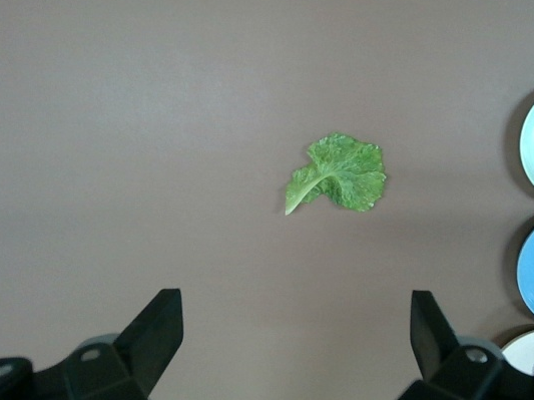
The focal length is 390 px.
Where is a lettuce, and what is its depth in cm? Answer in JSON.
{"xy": [338, 173], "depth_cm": 60.5}
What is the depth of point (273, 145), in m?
0.613
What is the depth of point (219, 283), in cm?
62.9
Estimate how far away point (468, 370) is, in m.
0.098
